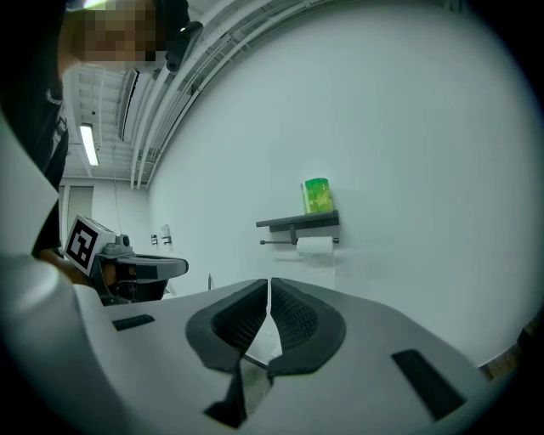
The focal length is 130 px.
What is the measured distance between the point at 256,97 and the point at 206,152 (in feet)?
1.752

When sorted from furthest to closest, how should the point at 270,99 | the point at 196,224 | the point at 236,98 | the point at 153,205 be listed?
the point at 153,205 > the point at 196,224 > the point at 236,98 > the point at 270,99

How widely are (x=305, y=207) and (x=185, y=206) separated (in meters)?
1.140

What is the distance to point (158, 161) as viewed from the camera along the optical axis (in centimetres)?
183.1

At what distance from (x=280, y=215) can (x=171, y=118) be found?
2.009 m

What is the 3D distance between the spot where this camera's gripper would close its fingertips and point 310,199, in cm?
31.2

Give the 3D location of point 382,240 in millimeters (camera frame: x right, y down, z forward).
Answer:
(357, 81, 329)

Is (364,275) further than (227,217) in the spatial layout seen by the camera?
No

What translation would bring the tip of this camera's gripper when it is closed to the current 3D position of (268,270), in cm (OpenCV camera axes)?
(-0.6, 20.9, 47.2)

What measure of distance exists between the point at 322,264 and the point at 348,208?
206mm

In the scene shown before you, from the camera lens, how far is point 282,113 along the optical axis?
1.658ft

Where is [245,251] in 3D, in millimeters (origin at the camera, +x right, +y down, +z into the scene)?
(-136, 193, 656)

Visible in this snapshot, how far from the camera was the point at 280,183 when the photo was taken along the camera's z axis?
527 millimetres

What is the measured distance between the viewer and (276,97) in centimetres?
51.8

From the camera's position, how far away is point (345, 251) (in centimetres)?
39.7

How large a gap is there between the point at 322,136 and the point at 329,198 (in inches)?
10.01

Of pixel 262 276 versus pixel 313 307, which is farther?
pixel 262 276

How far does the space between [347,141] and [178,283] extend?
2188 millimetres

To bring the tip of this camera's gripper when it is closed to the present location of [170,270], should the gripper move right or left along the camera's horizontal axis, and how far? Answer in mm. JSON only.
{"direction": "left", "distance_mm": 142}

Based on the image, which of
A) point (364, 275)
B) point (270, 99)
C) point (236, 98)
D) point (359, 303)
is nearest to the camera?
point (359, 303)

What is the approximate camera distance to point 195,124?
39.76 inches

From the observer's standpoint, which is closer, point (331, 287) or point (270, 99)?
point (331, 287)

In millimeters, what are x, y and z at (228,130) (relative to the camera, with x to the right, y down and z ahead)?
(-276, -550, 718)

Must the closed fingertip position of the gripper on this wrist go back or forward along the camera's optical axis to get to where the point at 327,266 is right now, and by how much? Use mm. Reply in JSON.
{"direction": "forward", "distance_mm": 281}

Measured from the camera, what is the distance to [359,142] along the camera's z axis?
1.153 ft

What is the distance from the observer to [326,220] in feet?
1.413

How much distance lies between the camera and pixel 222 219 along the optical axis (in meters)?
0.754
